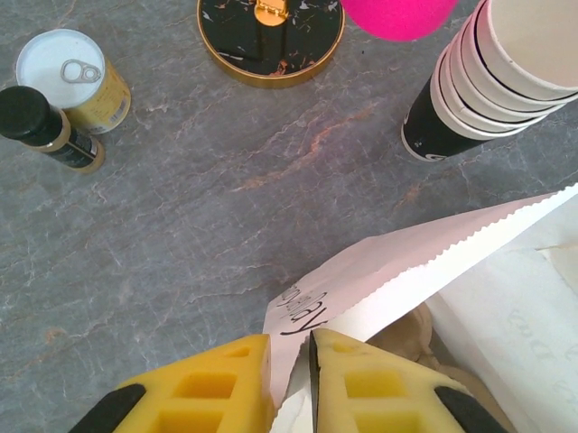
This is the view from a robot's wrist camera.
What's the distance from my viewpoint to the spot at pixel (x=452, y=417), in millimeters? Roughly is fine.
=> From the viewpoint of this photo, the spot at pixel (x=452, y=417) is 54 mm away.
What's the distance from my viewpoint to the spot at pixel (x=127, y=167), in millimeters? Roughly is fine.
=> From the viewpoint of this photo, the spot at pixel (x=127, y=167) is 360 mm away.
What's the distance from my viewpoint to the spot at pixel (x=64, y=237), in millimeters? Roughly is fine.
=> From the viewpoint of this photo, the spot at pixel (x=64, y=237) is 347 mm away.
What's the distance from my viewpoint to the spot at pixel (x=463, y=248), in millimeters? Roughly is fine.
=> From the viewpoint of this photo, the spot at pixel (x=463, y=248) is 100 mm away.
What's the distance from my viewpoint to the spot at pixel (x=167, y=341), in millimeters? Roughly is fine.
=> From the viewpoint of this photo, the spot at pixel (x=167, y=341) is 337 mm away.
What's the distance from my viewpoint to the spot at pixel (x=182, y=201), in millimeters? Roughly is fine.
=> From the viewpoint of this photo, the spot at pixel (x=182, y=201) is 357 mm away.
Tell me the distance between the camera and the spot at pixel (x=410, y=366). [millimeters] Roughly is fine.
=> The z-distance from the camera to the spot at pixel (x=410, y=366) is 70 mm.
